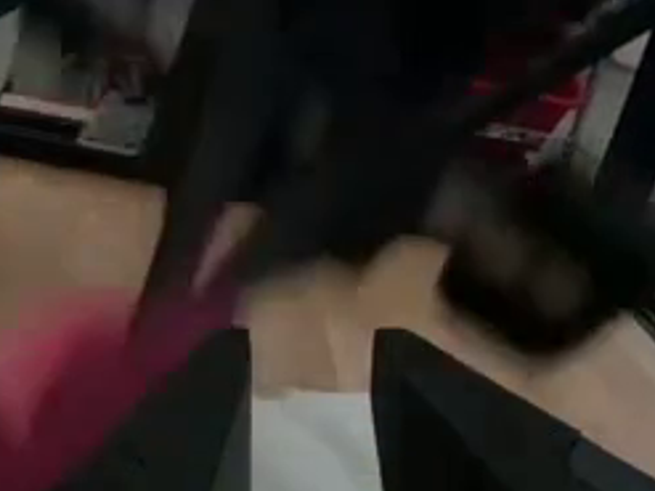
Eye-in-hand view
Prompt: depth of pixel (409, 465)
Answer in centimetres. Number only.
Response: 9.3

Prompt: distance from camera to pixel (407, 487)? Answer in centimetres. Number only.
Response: 9.3

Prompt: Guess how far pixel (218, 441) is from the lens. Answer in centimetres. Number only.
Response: 7.3

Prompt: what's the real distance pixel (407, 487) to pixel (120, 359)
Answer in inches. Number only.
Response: 4.0

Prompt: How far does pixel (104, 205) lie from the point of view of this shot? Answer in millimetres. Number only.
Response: 601

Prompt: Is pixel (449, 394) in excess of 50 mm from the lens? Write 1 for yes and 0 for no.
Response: 1

